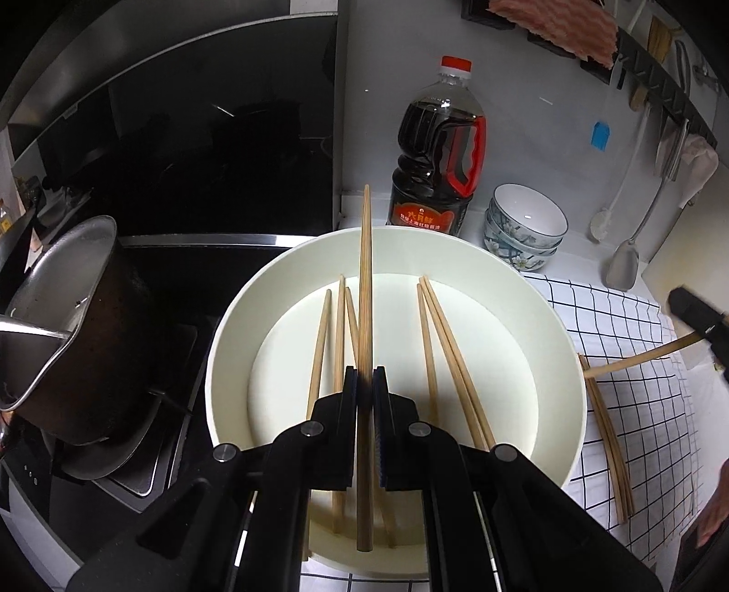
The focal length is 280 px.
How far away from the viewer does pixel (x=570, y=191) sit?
34.6 centimetres
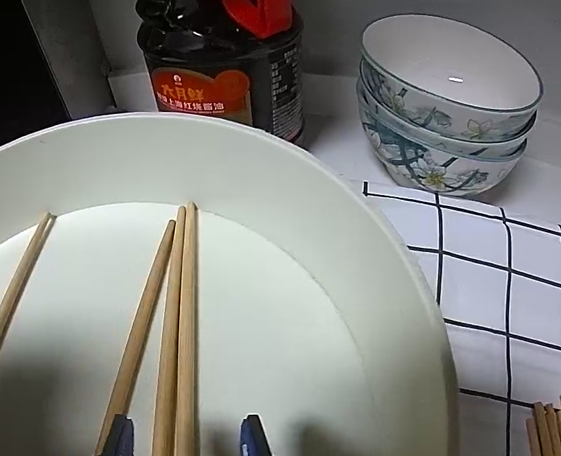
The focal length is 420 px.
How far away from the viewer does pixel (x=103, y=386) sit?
16.2 centimetres
